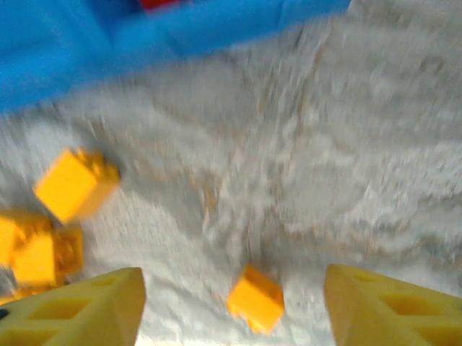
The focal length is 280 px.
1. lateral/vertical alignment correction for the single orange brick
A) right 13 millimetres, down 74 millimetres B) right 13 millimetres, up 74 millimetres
A)
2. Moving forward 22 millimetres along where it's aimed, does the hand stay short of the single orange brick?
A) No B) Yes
B)
